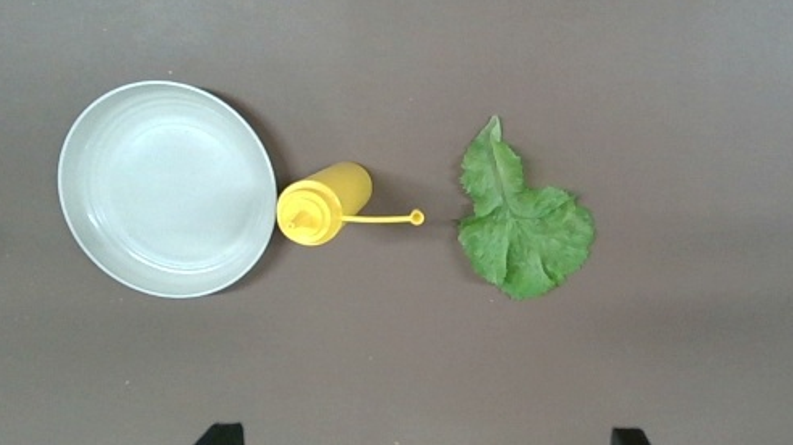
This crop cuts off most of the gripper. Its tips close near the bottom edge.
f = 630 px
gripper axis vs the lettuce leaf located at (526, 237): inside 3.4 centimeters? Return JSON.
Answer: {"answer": false}
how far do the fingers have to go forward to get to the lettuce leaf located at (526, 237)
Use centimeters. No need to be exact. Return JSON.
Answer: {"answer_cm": 42}
